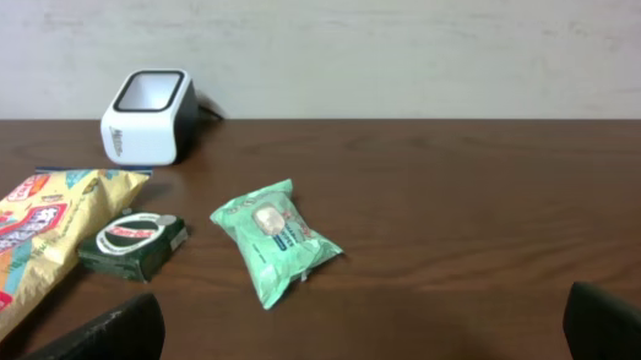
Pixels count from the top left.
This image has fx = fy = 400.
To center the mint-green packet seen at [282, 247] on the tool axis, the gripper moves 5.8 centimetres to the left and 10.8 centimetres down.
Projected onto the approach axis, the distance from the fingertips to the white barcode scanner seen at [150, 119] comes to 37.4 centimetres.
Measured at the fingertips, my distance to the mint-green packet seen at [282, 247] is 22.7 centimetres.
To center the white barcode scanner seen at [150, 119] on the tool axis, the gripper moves 24.0 centimetres to the left and 5.6 centimetres down.
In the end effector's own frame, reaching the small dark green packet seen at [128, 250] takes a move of 18.3 centimetres to the left, 11.3 centimetres down and 19.2 centimetres forward.
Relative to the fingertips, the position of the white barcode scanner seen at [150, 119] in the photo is higher.
